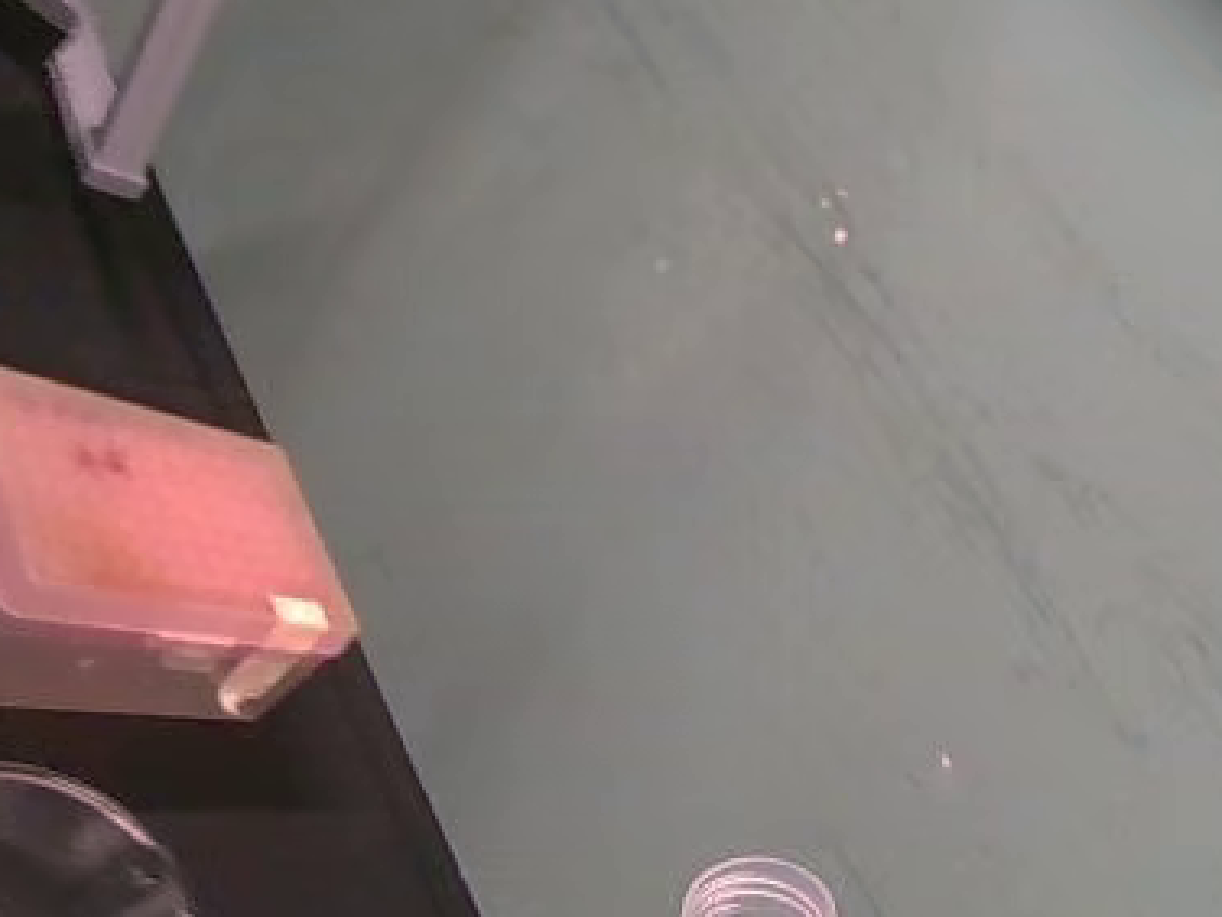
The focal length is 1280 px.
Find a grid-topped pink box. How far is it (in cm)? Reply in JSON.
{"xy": [95, 551], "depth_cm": 34.4}
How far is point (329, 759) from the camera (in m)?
0.443
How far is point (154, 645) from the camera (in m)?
0.360
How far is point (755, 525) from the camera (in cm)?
81.1
